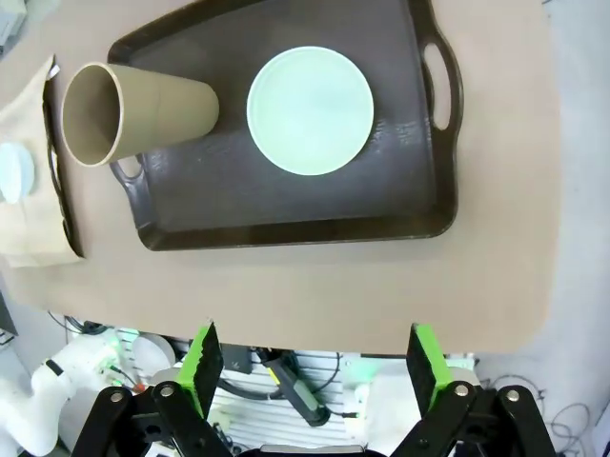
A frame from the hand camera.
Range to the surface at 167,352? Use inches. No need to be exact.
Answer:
27 in
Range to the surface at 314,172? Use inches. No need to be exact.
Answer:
12 in
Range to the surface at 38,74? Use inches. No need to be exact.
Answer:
17 in
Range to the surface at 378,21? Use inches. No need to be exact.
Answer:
11 in
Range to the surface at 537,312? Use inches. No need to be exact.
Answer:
13 in
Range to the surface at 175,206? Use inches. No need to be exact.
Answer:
17 in
